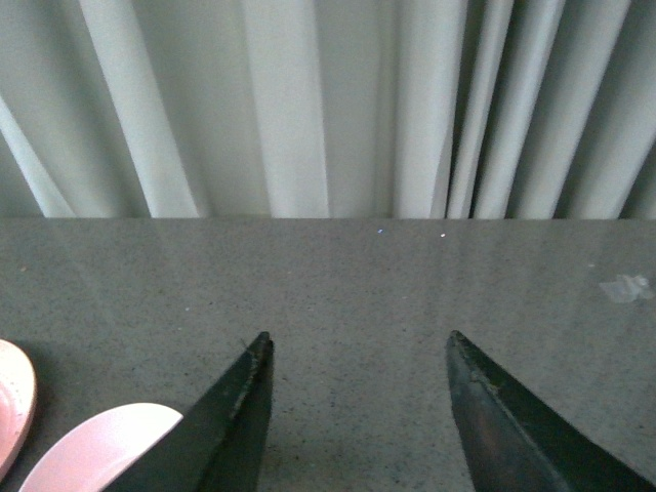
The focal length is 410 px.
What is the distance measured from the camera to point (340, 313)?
443 mm

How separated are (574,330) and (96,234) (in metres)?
0.624

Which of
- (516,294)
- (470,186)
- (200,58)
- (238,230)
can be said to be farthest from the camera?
(238,230)

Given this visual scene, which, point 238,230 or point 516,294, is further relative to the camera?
point 238,230

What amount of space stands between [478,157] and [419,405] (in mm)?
342

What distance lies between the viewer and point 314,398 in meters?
0.357

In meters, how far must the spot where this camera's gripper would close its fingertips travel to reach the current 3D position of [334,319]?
0.339

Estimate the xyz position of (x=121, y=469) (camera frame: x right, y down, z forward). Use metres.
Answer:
(-0.155, 0.165, 0.304)

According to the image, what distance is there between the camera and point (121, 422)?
0.305 meters

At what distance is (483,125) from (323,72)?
0.659 ft

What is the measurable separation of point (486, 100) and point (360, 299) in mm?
270

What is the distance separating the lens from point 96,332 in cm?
43.2

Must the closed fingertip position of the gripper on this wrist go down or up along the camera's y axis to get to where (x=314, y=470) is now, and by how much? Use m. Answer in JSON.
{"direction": "down", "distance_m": 0.143}

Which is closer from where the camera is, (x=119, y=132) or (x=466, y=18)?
(x=466, y=18)

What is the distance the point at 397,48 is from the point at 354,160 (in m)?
0.146

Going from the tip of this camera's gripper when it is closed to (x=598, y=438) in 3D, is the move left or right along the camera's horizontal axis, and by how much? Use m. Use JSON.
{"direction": "right", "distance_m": 0.205}

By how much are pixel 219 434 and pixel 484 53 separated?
48.0 centimetres

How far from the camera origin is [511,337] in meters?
0.406

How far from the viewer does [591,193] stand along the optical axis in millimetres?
555

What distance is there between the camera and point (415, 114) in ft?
1.612

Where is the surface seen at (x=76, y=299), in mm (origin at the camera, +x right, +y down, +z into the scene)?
(-296, 57, 476)

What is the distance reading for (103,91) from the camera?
535mm

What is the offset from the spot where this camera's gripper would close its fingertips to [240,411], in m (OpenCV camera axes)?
(-0.023, 0.005, -0.030)

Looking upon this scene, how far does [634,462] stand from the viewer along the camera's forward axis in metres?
0.303

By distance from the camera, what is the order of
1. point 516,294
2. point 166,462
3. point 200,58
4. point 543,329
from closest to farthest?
1. point 166,462
2. point 543,329
3. point 516,294
4. point 200,58

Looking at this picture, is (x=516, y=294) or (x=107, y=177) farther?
(x=107, y=177)

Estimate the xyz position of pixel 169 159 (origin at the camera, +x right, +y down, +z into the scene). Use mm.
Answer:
(-218, -126, 560)
